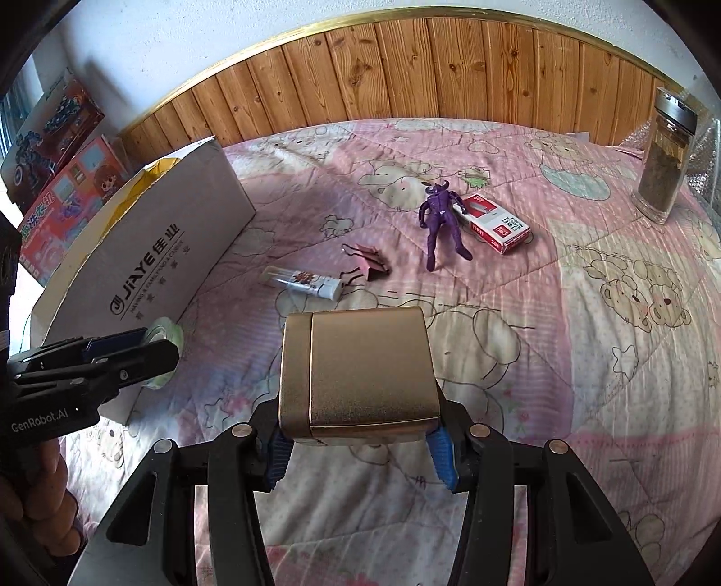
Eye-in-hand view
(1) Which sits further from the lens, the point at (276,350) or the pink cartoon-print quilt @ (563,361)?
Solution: The point at (276,350) is further.
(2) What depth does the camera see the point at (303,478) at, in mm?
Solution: Somewhere near 140 millimetres.
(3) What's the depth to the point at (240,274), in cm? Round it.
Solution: Somewhere near 25 centimetres.
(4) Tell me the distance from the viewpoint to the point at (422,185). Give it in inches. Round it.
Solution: Approximately 11 inches.
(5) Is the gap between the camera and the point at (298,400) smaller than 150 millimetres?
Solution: yes
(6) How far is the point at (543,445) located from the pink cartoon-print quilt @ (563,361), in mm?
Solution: I'd say 57 millimetres.
